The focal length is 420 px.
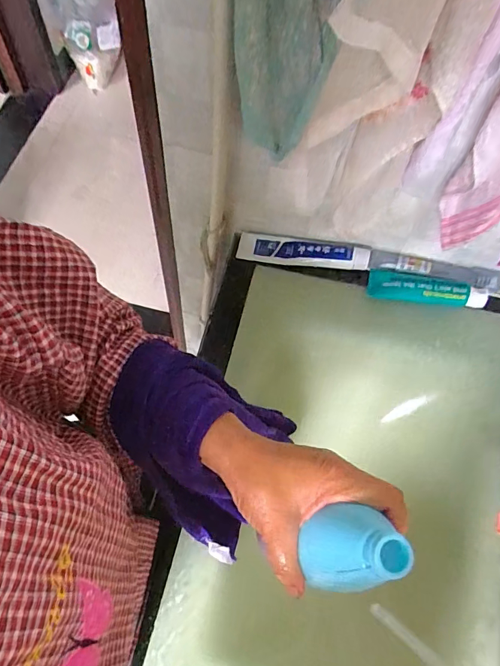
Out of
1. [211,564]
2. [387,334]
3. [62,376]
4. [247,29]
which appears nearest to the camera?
[62,376]

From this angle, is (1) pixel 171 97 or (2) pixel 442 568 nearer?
(2) pixel 442 568

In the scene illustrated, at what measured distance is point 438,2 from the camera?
0.382 meters

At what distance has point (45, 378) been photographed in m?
0.248

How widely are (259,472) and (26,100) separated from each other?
2523 millimetres

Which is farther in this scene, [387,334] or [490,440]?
[387,334]

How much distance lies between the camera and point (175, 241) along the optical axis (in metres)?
0.869

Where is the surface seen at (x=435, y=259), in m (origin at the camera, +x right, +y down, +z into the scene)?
(0.293, -0.108, 0.722)

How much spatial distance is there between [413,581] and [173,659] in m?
0.327

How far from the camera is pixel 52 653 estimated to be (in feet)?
0.589

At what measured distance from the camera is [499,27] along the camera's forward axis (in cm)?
40.3

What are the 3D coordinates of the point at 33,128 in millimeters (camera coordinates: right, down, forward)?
(-1109, -1007, 2184)

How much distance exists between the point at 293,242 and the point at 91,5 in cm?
199.1

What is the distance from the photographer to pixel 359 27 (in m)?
0.403

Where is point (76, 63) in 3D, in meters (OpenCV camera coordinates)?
(-0.890, -1.328, 2.236)

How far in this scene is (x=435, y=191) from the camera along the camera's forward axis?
63.6 centimetres

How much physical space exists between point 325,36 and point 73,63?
2.299 m

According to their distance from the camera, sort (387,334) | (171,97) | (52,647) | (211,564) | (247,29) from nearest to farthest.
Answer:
(52,647), (247,29), (211,564), (171,97), (387,334)

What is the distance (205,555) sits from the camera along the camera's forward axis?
0.503 meters

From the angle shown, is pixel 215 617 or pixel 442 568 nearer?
pixel 215 617

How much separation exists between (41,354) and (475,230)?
51.1 cm

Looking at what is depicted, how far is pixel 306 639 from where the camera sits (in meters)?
0.481

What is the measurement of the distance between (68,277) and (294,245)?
500 mm
